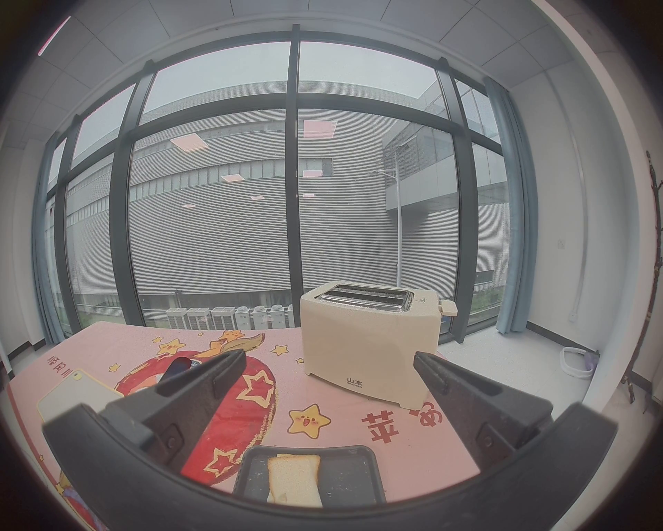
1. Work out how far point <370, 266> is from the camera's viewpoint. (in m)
1.296 meters
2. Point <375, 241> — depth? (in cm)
127.2 centimeters
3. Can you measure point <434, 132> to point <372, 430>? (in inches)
75.2 inches
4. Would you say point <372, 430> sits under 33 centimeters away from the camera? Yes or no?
yes
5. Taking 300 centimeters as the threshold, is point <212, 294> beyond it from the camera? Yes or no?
no
